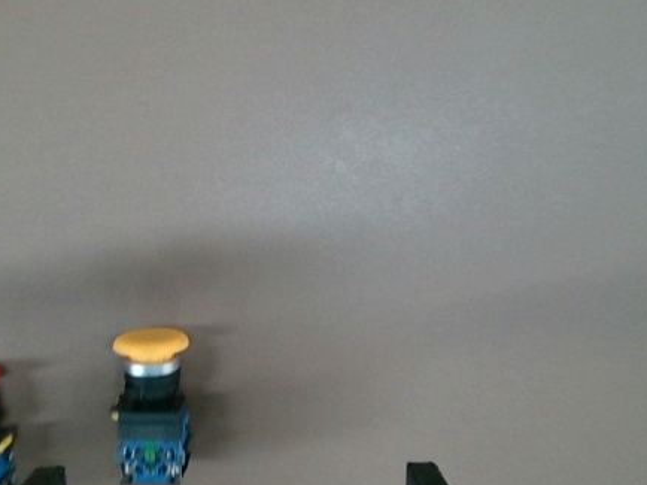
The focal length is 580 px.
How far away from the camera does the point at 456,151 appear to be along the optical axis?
324 millimetres

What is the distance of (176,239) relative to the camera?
0.314 m

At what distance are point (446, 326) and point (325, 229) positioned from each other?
0.087 metres

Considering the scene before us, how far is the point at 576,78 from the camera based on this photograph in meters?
0.328

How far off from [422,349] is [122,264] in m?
0.174

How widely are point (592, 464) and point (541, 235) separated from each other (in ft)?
0.450

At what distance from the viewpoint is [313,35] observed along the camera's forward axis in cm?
31.4

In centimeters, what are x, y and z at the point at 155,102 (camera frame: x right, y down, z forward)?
(-9.1, -7.6, 30.9)

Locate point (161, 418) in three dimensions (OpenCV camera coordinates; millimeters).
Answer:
(-84, 92, 291)

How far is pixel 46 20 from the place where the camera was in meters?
0.301

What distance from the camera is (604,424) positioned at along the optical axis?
339 mm

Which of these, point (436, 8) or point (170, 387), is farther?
point (436, 8)

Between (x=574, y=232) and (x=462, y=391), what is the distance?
0.108 m

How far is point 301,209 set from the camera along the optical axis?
0.318 metres

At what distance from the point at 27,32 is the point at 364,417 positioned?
0.281 meters

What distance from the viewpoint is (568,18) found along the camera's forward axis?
32.6cm

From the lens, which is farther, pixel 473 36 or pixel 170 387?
pixel 473 36

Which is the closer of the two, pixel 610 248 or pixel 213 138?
pixel 213 138

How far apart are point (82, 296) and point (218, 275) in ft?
0.252

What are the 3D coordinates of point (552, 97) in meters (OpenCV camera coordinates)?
(0.124, -0.078, 0.327)

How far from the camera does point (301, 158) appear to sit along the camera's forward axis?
0.317 m
